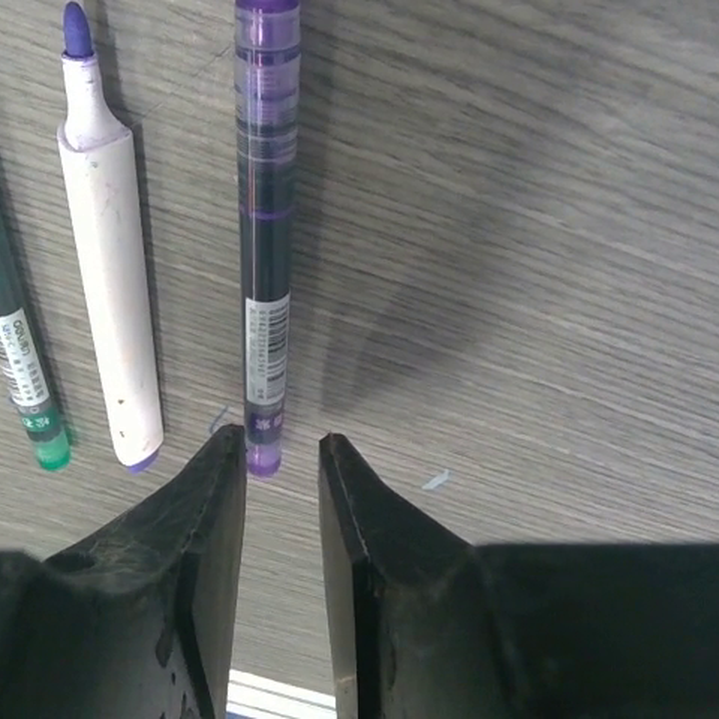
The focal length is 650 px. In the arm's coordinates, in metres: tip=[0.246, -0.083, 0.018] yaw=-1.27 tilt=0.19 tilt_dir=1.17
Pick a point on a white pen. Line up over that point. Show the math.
White pen: at (95, 138)
Going straight down, the gripper lands at: (279, 441)
Offset right in the image ≈ -0.031 m
Offset up in the image ≈ 0.070 m
Image right, in the arm's axes = (cos(yaw), sin(yaw)) = (cos(-1.27), sin(-1.27)) = (0.296, -0.955)
Image up, in the arm's axes = (-sin(yaw), cos(yaw)) = (0.955, 0.296)
Move = offset right · image right + offset up · image up = -0.031 · (0.296, -0.955) + 0.070 · (0.955, 0.296) = (0.058, 0.050) m
Target = tip + move = (0.246, -0.083) + (0.058, 0.050) = (0.304, -0.033) m
Distance to move = √(0.058² + 0.050²) = 0.077 m
Lined up to begin with (within 0.02 m)? 0.077 ≥ 0.02, so no
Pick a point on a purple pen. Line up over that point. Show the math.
Purple pen: at (265, 36)
Going straight down, the gripper lands at: (279, 441)
Offset right in the image ≈ -0.001 m
Offset up in the image ≈ 0.087 m
Image right, in the arm's axes = (cos(yaw), sin(yaw)) = (cos(-1.27), sin(-1.27)) = (0.296, -0.955)
Image up, in the arm's axes = (-sin(yaw), cos(yaw)) = (0.955, 0.296)
Move = offset right · image right + offset up · image up = -0.001 · (0.296, -0.955) + 0.087 · (0.955, 0.296) = (0.083, 0.027) m
Target = tip + move = (0.246, -0.083) + (0.083, 0.027) = (0.329, -0.056) m
Distance to move = √(0.083² + 0.027²) = 0.087 m
Lined up to begin with (within 0.02 m)? 0.087 ≥ 0.02, so no
